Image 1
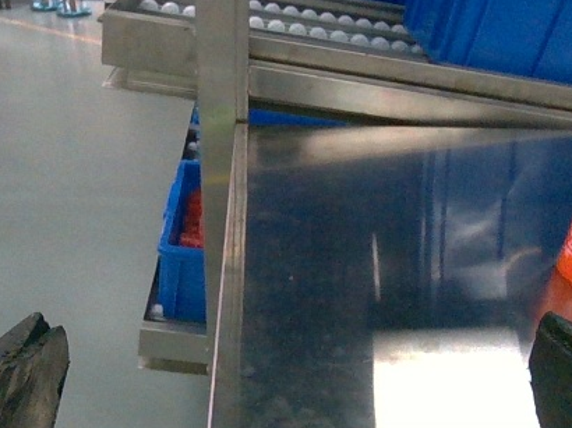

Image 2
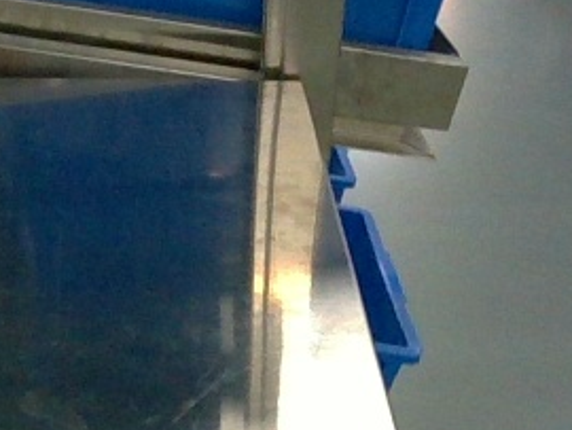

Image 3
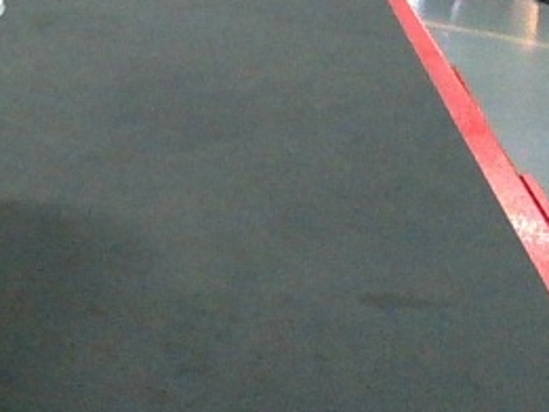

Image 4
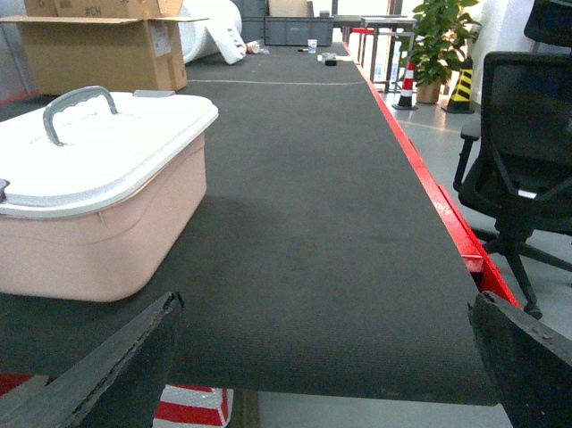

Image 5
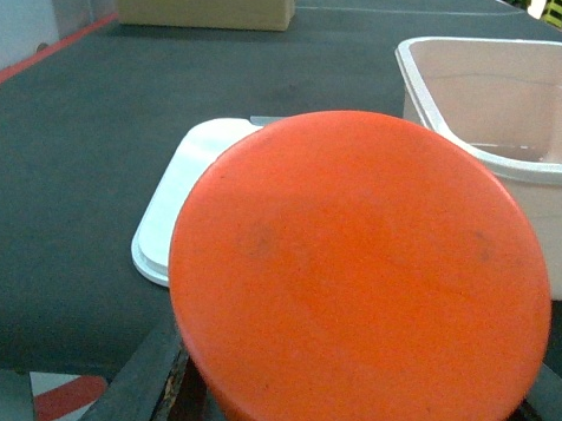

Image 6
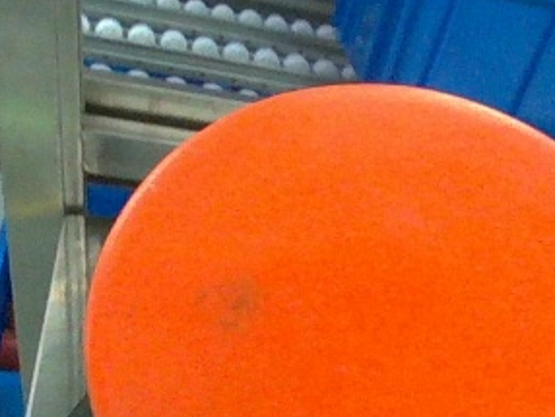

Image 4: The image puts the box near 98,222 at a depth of 32.0 centimetres.
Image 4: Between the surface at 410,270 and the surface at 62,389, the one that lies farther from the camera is the surface at 410,270.
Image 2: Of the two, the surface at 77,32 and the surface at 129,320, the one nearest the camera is the surface at 129,320.
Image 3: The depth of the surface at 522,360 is 48.0 centimetres.
